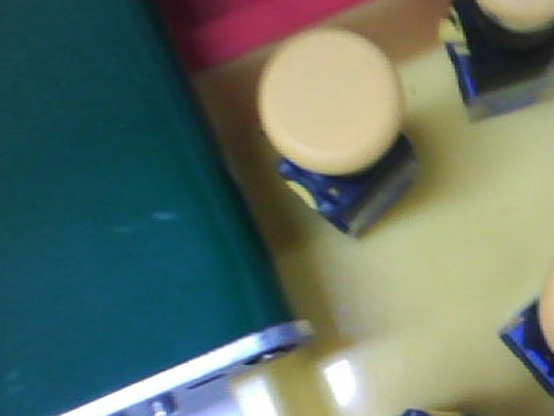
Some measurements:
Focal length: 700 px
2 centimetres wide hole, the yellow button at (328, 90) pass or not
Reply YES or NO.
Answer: NO
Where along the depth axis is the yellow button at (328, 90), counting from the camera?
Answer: 7.2 inches
